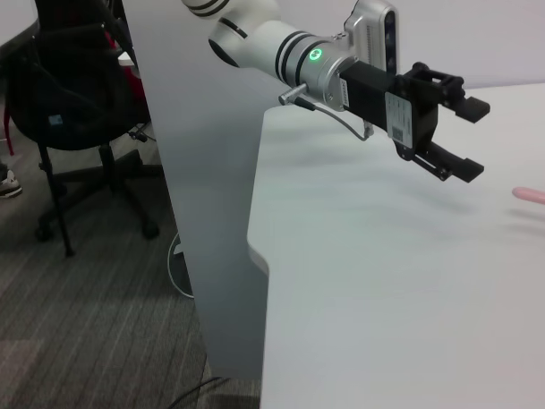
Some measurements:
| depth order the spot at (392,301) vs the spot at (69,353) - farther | spot at (69,353) |
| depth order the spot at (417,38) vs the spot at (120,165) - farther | spot at (120,165) |
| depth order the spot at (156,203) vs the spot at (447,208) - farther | spot at (156,203) |
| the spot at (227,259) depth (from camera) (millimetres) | 1090 |
